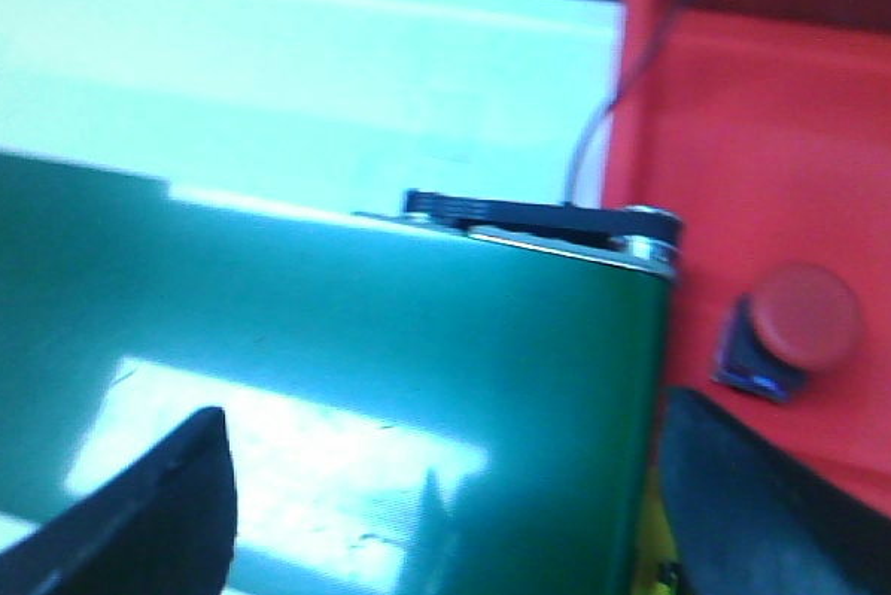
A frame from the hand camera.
* **fingertip-to-red tray located at (x=769, y=128) distance:** 12 inches.
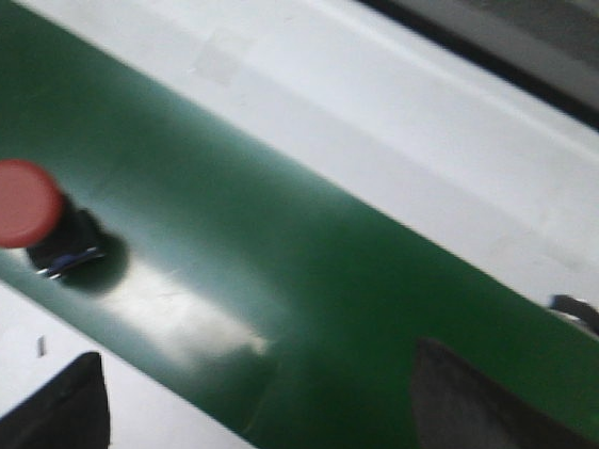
* **fingertip-to-red button located at (x=13, y=197) distance:** 4 inches.
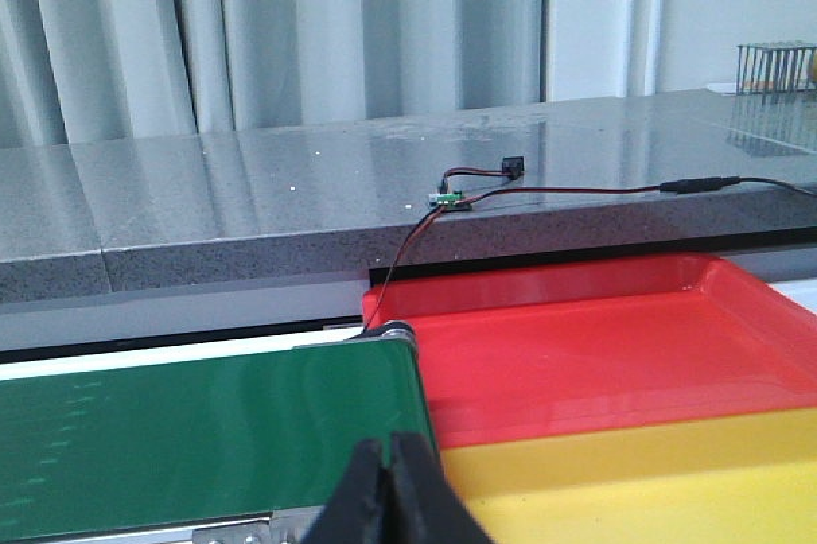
* **fingertip-to-yellow tray located at (x=672, y=532) distance:** 11 inches.
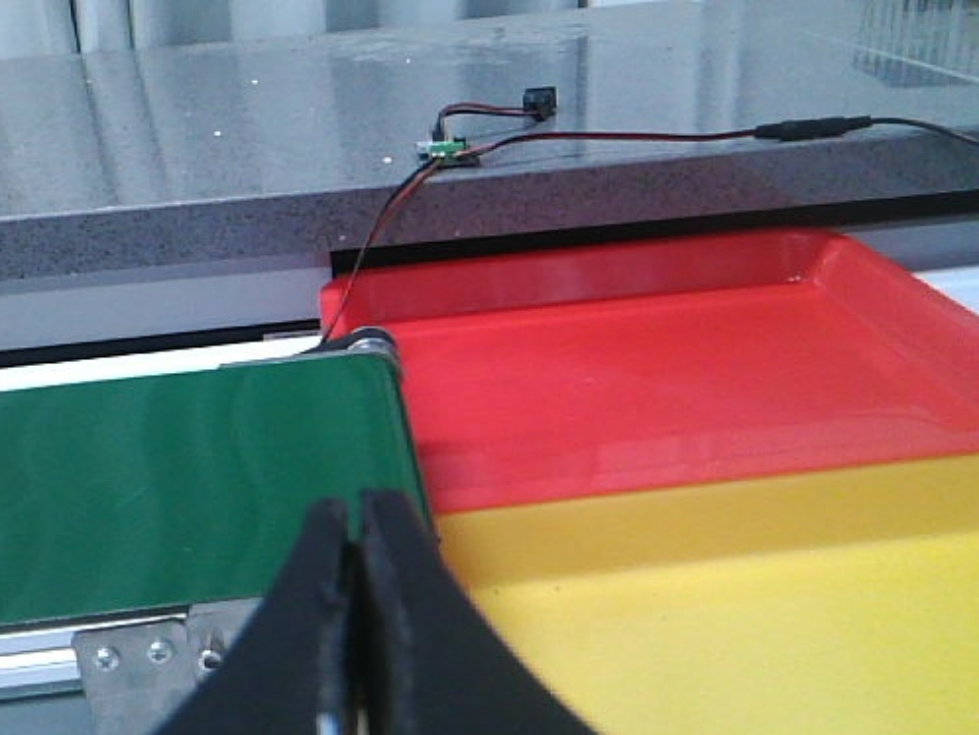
* **fingertip-to-yellow tray located at (x=771, y=635) distance:** 11 inches.
